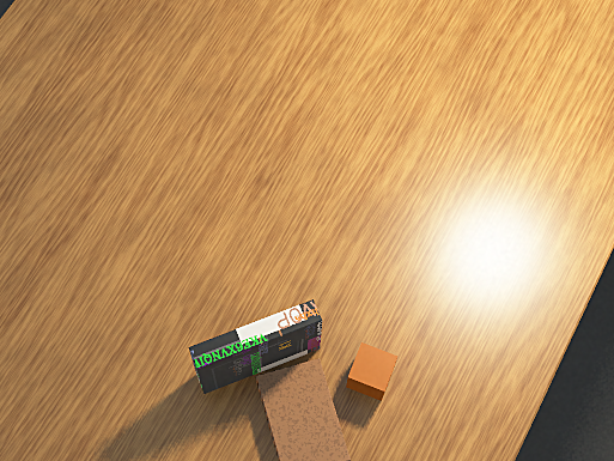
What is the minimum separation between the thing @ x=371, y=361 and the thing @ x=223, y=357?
3.6 centimetres
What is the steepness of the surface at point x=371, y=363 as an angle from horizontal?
0 degrees
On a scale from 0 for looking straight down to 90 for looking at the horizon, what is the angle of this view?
23 degrees
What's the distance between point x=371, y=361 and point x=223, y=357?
14.1 centimetres
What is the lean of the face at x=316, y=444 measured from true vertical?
90 degrees
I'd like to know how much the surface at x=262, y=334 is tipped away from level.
1 degree
